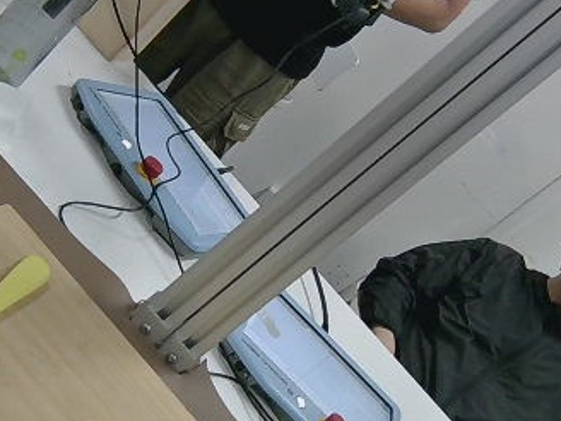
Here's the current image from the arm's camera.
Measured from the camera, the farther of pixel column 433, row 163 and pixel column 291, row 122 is pixel column 291, row 122.
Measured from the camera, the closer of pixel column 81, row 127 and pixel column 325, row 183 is pixel column 325, row 183.
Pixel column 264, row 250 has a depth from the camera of 612 mm.
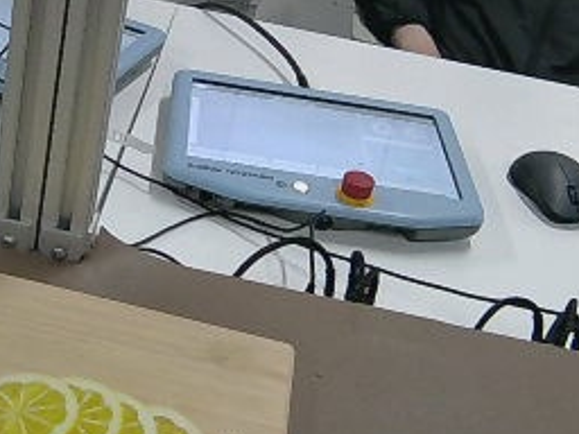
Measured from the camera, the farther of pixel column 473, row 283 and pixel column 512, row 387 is pixel column 473, row 283.
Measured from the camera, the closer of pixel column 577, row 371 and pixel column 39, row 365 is pixel column 39, row 365.
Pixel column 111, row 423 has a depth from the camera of 524 mm.
